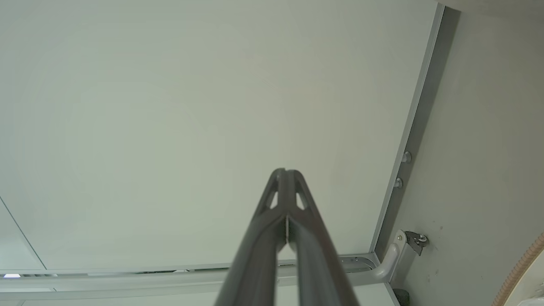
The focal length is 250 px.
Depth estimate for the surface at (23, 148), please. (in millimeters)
Depth: 630 mm.
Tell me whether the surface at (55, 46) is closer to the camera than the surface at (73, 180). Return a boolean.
True
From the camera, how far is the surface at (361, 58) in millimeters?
It's roughly 593 mm from the lens.
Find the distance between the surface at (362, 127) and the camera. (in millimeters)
682 mm from the camera.
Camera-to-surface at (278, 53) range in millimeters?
Its depth is about 581 mm.
